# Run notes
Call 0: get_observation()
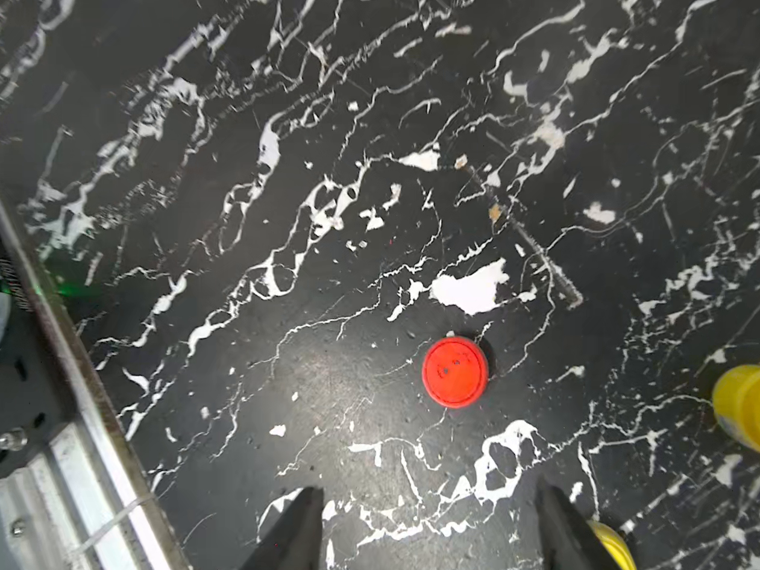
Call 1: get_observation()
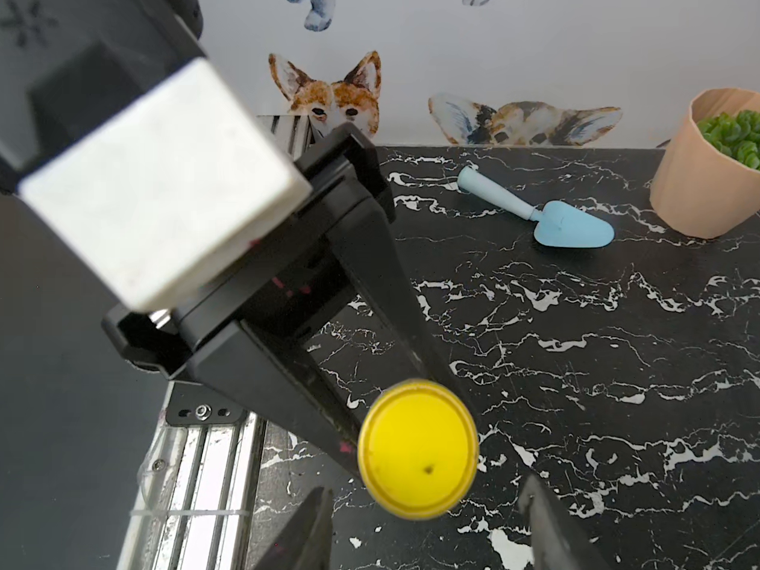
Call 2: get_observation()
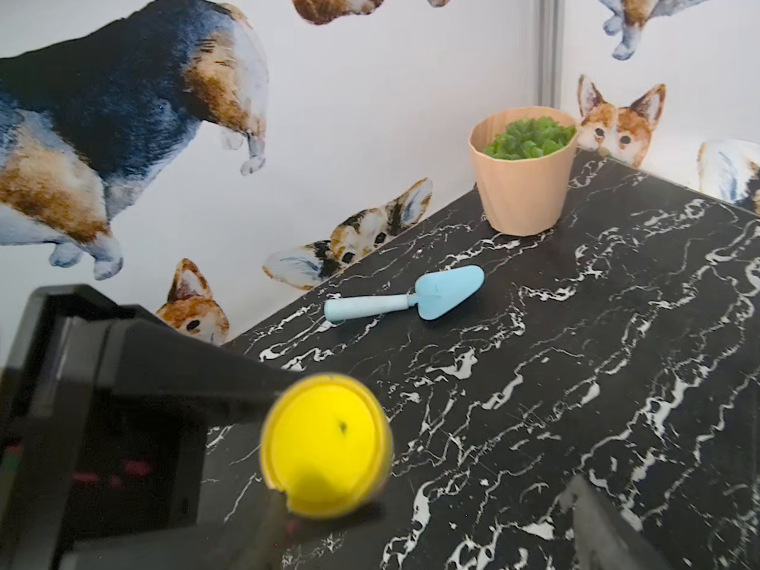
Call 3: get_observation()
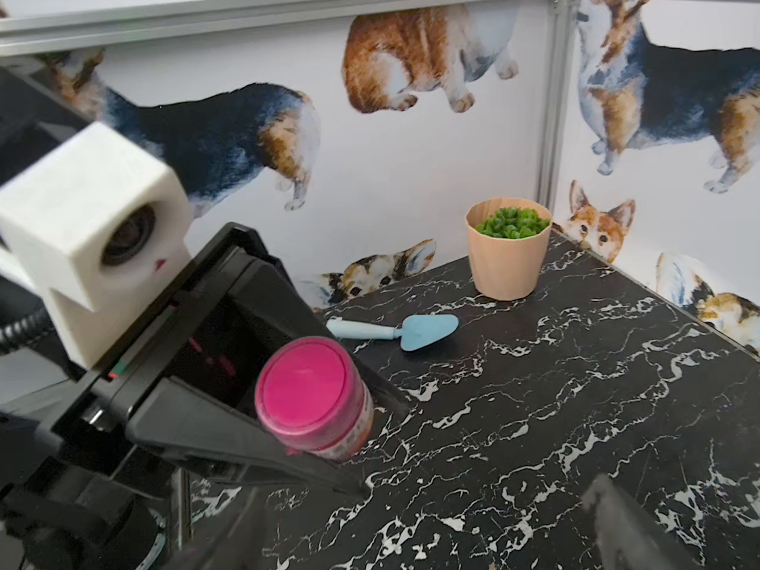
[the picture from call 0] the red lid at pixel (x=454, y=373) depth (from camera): 8.0 inches
